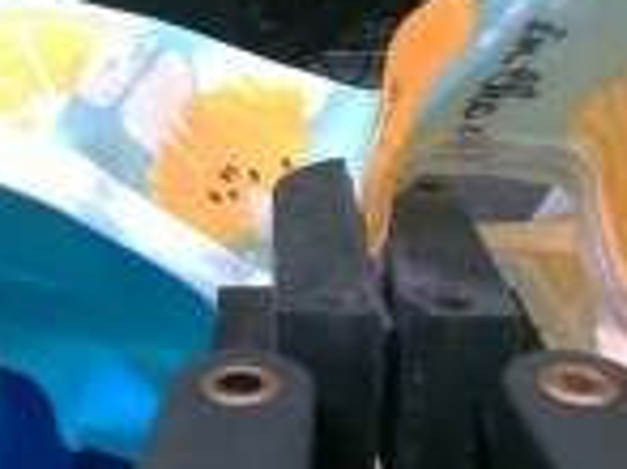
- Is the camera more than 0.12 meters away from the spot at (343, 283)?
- No.
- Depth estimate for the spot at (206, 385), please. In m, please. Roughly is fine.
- 0.07 meters.
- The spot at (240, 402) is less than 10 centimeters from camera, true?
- Yes.
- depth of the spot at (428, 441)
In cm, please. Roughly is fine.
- 8 centimeters.
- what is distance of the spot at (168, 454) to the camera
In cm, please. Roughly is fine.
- 6 centimeters.
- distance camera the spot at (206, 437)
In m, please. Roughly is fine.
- 0.07 meters.
